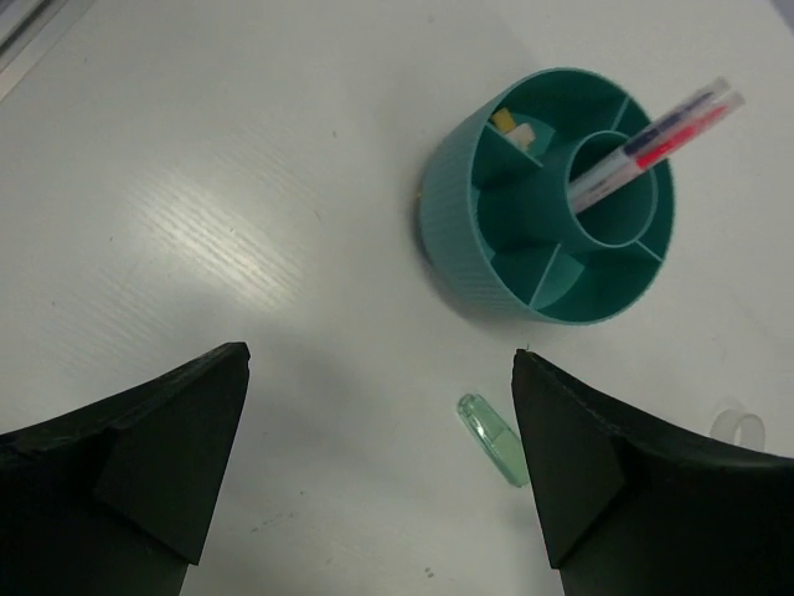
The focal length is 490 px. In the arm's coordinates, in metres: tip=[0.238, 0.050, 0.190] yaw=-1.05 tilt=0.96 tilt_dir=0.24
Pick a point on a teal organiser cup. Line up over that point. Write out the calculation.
Teal organiser cup: at (505, 241)
Where the gripper would land: (287, 333)
Gap right in the picture ~ 0.133 m
Gap up in the picture ~ 0.062 m
Picture right, in the arm's axes = (cos(yaw), sin(yaw)) = (cos(-1.05), sin(-1.05)) = (0.498, -0.867)
Picture up, in the arm's axes = (-sin(yaw), cos(yaw)) = (0.867, 0.498)
Move = gap right * picture right + gap up * picture up = 0.133 * (0.498, -0.867) + 0.062 * (0.867, 0.498) = (0.120, -0.084) m
Goal = tip + move = (0.238, 0.050) + (0.120, -0.084) = (0.358, -0.034) m
Length of the move = sqrt(0.120**2 + (-0.084)**2) = 0.146 m
Lined up before moving (within 0.02 m)? 0.146 >= 0.02, so no
